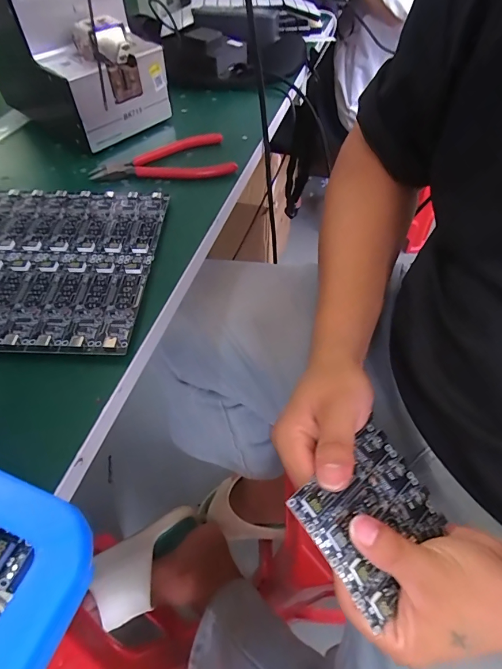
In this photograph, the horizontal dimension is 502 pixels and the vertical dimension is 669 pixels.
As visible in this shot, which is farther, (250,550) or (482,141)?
(250,550)

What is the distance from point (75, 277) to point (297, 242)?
4.547 feet

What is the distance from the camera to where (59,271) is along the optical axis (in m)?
0.303

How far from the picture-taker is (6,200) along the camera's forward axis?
360mm

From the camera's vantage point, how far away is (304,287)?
453 millimetres

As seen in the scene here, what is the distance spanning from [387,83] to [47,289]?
33.4cm

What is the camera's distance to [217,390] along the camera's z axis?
474 millimetres

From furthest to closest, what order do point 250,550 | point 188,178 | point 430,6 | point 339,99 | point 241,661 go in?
point 339,99 > point 250,550 > point 241,661 > point 188,178 > point 430,6

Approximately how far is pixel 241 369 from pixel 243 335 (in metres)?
0.040

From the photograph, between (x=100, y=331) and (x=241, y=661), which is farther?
(x=241, y=661)

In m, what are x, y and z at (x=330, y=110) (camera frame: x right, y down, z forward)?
(0.224, -0.636, 1.053)

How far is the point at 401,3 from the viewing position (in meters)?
0.798

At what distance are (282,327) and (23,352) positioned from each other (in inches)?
10.65

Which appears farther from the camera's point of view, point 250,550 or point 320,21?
point 250,550

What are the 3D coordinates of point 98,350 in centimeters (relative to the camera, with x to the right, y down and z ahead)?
(-10.6, 1.1, 25.9)

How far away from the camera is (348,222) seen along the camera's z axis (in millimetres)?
343

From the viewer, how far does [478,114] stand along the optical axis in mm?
233

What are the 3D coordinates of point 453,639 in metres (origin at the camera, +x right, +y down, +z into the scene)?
(0.118, 0.178, 0.216)

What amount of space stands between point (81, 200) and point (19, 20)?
0.623ft

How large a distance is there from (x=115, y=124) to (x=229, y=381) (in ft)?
1.044

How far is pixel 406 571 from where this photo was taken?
22.5 cm

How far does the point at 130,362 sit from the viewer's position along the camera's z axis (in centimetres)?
26.4

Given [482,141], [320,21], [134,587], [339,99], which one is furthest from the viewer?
[339,99]
